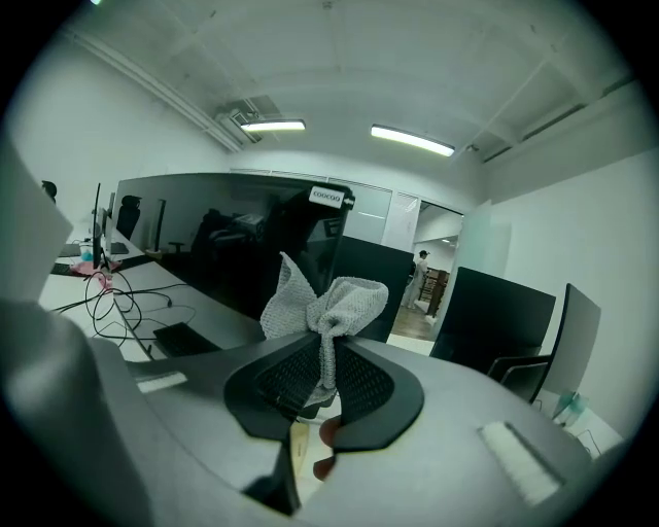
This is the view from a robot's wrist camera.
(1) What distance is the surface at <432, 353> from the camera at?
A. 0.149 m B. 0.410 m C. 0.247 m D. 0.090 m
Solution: B. 0.410 m
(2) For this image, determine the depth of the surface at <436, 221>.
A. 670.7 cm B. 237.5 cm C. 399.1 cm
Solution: B. 237.5 cm
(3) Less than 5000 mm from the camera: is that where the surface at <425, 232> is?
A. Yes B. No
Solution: A. Yes
